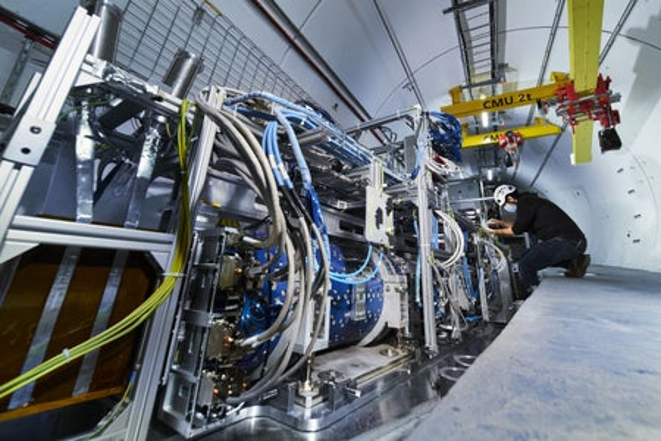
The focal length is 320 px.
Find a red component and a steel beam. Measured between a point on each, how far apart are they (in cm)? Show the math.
Red component: at (588, 105), depth ≈ 267.0 cm
Steel beam: at (507, 99), depth ≈ 297.2 cm
Difference across the image ≈ 53.2 cm
Depth difference = 297.2 - 267.0 = 30.2 cm
Straight-line distance = sqrt(difference across the image^2 + depth difference^2) = sqrt(53.2^2 + 30.2^2) = 61.2 cm
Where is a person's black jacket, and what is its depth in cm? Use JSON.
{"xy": [544, 219], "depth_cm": 268.9}
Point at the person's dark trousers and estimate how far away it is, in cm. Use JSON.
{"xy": [547, 259], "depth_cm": 273.0}
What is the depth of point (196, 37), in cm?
177.8
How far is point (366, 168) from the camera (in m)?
1.611
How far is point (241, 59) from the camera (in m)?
1.983
